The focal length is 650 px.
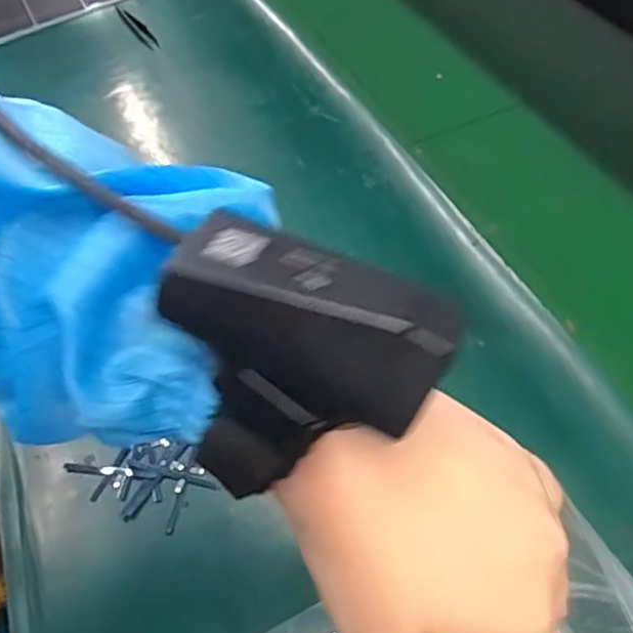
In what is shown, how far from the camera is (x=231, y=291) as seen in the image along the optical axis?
149 mm

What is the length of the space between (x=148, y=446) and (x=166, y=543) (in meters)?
0.06

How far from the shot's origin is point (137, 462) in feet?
1.29

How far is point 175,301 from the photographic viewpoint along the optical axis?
155 millimetres

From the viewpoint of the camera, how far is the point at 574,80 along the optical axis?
685mm

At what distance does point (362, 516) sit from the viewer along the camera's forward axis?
0.19m

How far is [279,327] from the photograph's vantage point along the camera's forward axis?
150 mm

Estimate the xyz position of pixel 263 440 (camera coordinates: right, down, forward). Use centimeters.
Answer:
(-1.4, 3.4, 17.6)

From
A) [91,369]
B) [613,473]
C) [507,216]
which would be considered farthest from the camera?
[507,216]

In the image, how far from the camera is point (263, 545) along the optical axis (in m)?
0.36

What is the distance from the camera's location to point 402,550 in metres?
0.19

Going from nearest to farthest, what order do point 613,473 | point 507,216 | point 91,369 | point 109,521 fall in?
point 91,369 → point 613,473 → point 109,521 → point 507,216

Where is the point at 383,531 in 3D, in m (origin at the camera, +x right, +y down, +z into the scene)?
(0.020, 0.063, 0.187)

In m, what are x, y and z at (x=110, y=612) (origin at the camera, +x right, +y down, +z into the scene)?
(-0.117, 0.169, 0.372)

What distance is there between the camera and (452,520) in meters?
0.19

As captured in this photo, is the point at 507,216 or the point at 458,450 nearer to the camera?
the point at 458,450

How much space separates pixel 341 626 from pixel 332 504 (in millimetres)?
39

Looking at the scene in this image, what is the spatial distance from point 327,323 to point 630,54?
640 millimetres

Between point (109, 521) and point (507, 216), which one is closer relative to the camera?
point (109, 521)

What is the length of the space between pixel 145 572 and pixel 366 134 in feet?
1.27

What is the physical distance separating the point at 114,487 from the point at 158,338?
0.765ft

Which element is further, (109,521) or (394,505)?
(109,521)

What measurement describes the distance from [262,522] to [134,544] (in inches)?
3.03
